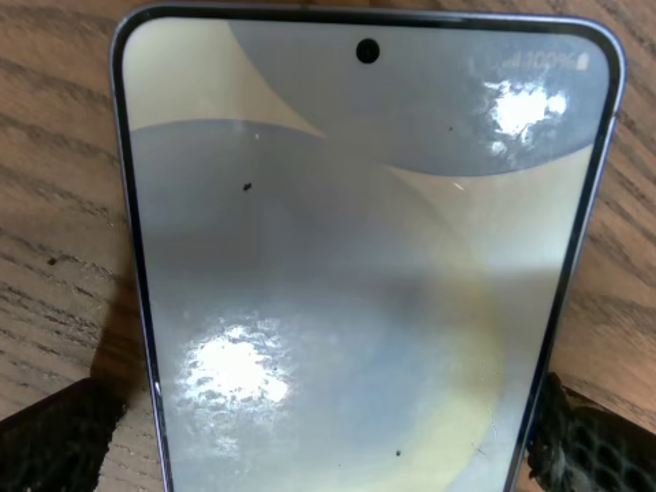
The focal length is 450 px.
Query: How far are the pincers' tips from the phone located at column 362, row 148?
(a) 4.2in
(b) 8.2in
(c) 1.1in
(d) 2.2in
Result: d
